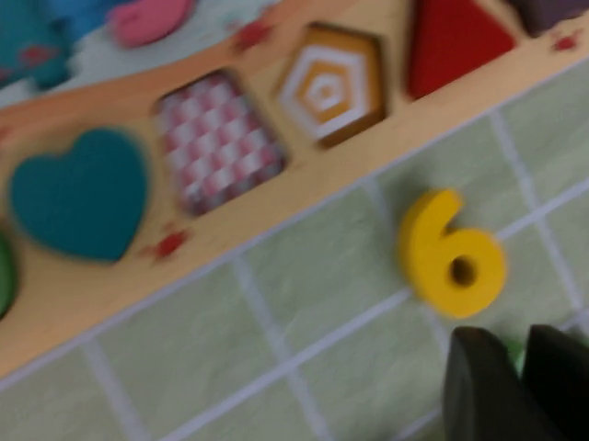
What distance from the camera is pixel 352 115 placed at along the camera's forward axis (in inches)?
7.32

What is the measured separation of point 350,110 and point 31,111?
0.098m

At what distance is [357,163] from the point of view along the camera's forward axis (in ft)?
0.618

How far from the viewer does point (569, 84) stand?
0.714 feet

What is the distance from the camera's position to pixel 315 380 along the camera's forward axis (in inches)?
7.71

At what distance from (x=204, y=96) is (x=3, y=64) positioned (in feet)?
0.194

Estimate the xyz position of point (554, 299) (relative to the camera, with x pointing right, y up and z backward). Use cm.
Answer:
(9.8, -2.8, -21.5)

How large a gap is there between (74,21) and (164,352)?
108mm

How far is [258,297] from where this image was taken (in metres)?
0.192

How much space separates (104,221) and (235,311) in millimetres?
52

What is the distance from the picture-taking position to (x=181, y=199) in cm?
17.6

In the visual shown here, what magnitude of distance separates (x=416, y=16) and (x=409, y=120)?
1.37 inches

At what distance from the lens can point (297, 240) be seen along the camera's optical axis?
0.195 meters

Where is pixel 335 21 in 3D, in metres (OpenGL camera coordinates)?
(0.013, 0.067, -0.184)

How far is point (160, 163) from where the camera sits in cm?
17.4

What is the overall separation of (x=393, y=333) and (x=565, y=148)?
98 mm

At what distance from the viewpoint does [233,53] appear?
0.586 ft

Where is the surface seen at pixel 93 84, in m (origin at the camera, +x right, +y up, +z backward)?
(-0.062, 0.043, -0.171)
